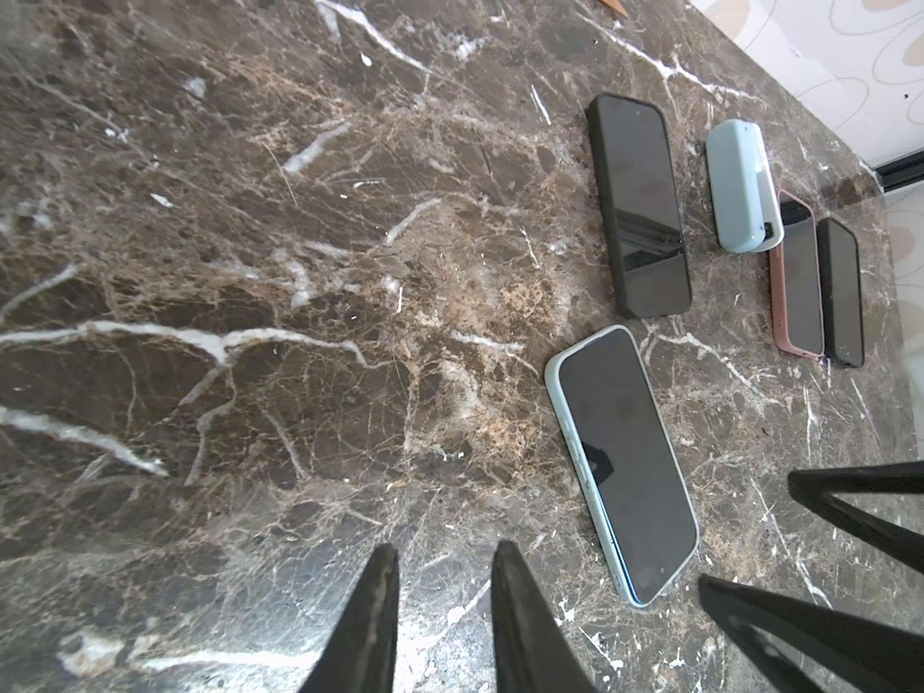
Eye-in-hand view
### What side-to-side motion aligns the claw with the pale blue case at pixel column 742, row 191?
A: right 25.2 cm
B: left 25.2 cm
A

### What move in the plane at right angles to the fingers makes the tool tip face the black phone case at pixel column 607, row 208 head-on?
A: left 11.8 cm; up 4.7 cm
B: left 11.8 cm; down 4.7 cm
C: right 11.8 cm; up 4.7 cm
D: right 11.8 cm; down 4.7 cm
C

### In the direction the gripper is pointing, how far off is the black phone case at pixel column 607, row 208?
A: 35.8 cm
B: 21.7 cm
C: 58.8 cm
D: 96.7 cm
B

